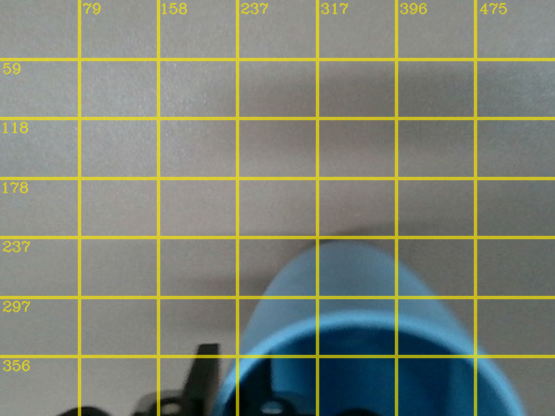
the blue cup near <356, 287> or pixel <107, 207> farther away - Pixel <107, 207>
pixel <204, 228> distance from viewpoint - 20.5 cm
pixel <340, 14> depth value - 18.8 cm
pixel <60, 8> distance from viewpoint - 18.8 cm
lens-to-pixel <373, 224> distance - 20.5 cm
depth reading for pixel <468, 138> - 19.7 cm
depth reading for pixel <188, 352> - 21.7 cm
